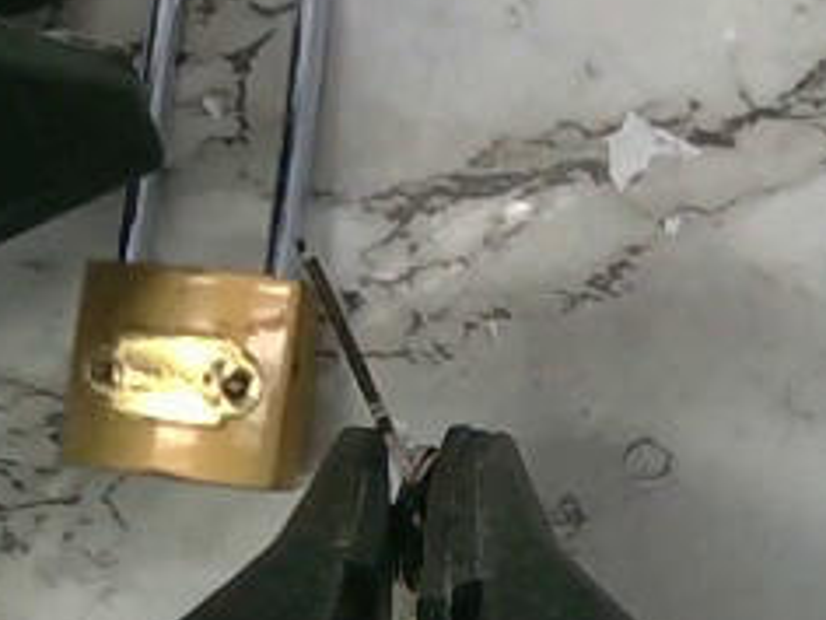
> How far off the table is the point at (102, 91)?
40 mm
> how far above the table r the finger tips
22 mm
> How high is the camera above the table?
166 mm
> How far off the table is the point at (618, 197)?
0 mm
